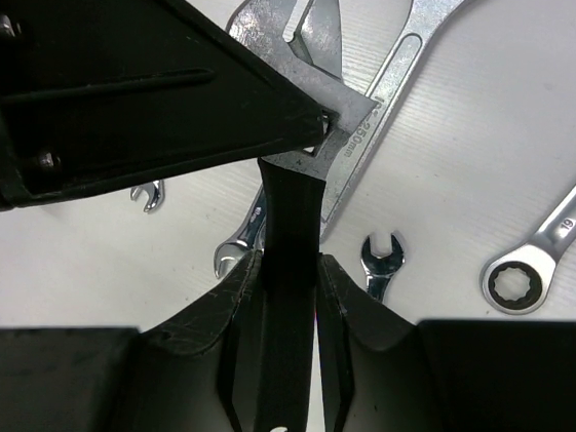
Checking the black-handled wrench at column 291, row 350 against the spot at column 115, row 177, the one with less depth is the spot at column 115, row 177.
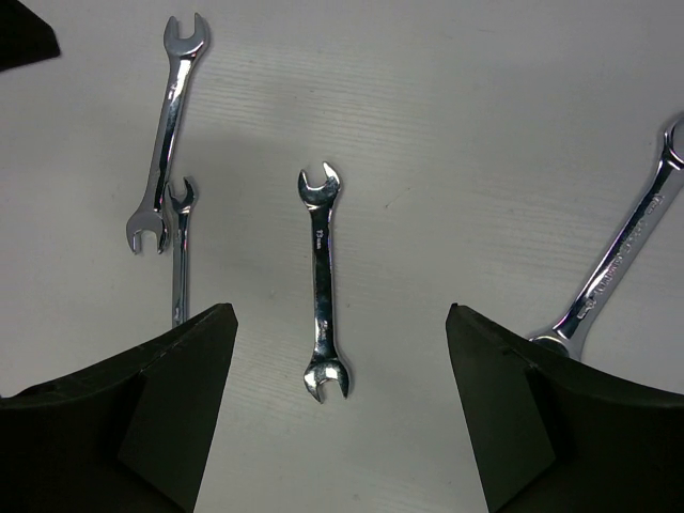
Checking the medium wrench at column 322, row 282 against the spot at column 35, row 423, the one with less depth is the spot at column 35, row 423.
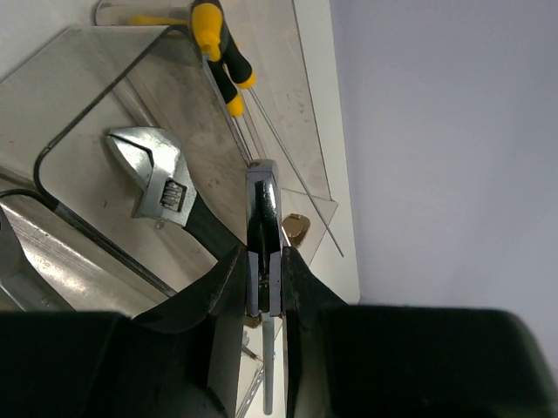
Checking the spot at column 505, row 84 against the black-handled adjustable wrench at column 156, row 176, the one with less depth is the black-handled adjustable wrench at column 156, row 176.
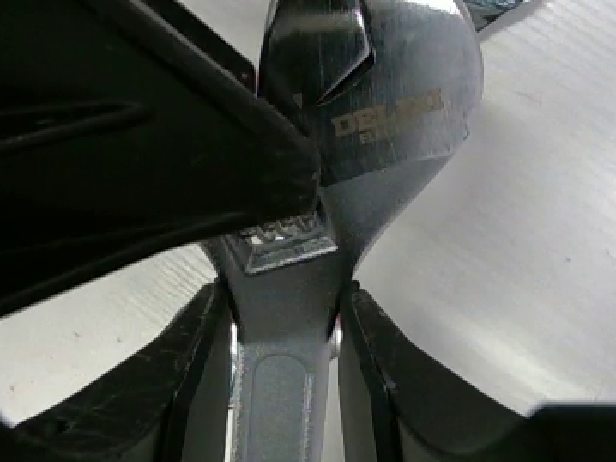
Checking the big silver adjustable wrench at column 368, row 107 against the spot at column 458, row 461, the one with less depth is the spot at column 458, row 461.
